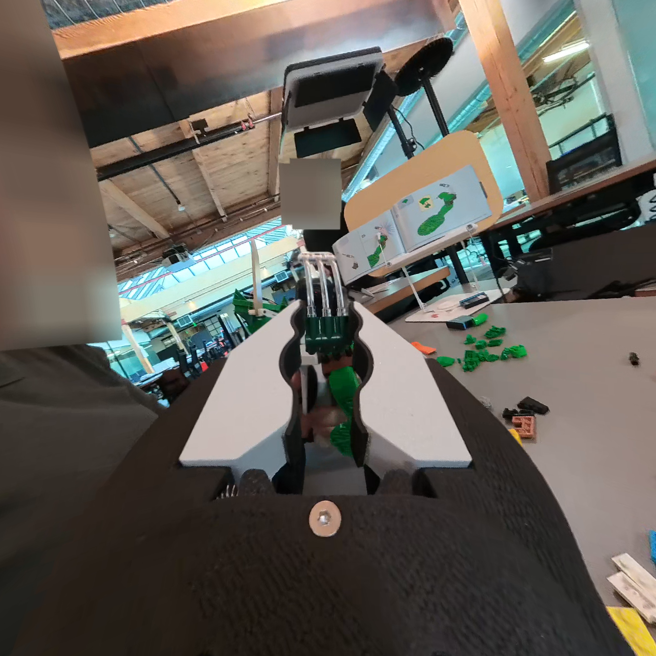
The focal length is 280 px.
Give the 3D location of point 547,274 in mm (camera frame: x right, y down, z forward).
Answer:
(450, -110, 563)

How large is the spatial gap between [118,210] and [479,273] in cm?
553.8

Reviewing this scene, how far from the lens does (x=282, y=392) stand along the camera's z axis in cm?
8.1

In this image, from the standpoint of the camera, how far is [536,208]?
1.629 m

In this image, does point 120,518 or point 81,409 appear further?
point 81,409

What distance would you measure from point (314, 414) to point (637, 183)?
1904 mm

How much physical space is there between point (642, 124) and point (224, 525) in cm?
432.8

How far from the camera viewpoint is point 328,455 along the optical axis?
33.4 cm

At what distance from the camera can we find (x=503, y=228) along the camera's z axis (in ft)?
6.451

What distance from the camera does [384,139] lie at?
457.5 cm

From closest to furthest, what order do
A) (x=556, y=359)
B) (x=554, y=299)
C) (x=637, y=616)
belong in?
(x=637, y=616) < (x=556, y=359) < (x=554, y=299)

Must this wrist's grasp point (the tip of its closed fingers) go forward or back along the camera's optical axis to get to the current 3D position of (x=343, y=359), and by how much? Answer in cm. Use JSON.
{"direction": "forward", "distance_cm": 2.9}

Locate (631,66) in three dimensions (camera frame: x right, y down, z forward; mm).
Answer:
(2766, -2383, 2507)

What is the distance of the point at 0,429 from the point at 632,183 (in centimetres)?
207.6

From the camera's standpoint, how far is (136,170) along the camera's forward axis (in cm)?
380.3

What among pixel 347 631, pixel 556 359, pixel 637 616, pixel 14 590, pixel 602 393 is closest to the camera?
pixel 347 631

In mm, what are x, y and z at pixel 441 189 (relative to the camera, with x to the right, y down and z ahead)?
(259, -317, 629)

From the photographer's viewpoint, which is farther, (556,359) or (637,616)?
(556,359)

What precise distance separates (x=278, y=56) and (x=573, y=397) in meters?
2.798

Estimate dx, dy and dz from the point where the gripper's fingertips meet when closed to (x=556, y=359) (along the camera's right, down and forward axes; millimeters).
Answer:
(258, 49, 158)

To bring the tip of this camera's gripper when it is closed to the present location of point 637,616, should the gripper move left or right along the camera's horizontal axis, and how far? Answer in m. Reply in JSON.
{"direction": "right", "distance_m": 0.130}

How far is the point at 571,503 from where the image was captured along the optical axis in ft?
0.557

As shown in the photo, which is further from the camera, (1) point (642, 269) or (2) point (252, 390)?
(1) point (642, 269)

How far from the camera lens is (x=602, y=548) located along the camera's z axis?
0.471 feet

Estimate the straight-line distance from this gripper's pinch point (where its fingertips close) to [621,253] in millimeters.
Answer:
562

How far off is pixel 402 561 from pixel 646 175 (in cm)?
202.3

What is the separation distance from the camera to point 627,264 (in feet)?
1.423
